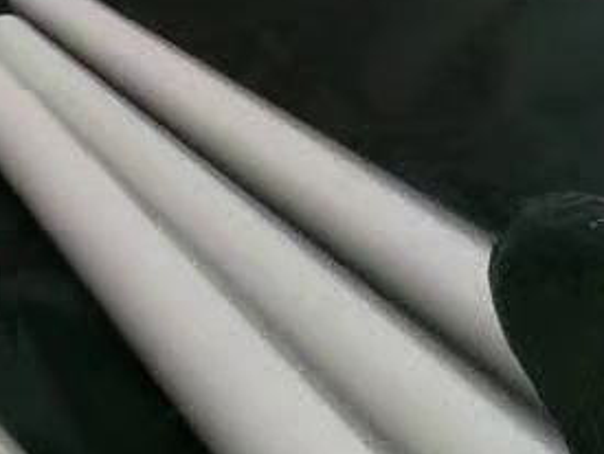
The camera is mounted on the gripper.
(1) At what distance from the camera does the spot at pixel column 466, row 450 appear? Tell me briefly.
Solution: Looks like 9.9 in.
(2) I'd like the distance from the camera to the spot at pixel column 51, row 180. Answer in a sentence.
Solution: Its depth is about 12.0 in.
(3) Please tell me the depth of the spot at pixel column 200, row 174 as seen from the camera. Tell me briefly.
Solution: Estimated at 12.9 in.
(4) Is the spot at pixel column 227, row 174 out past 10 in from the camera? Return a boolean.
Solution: True
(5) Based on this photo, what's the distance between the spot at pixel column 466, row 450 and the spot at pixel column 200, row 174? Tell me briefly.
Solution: Close to 5.4 in.
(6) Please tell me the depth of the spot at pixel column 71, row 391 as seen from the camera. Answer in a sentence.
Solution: I'd estimate 10.0 in.
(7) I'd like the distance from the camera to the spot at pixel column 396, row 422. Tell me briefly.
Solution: 10.2 in, roughly.
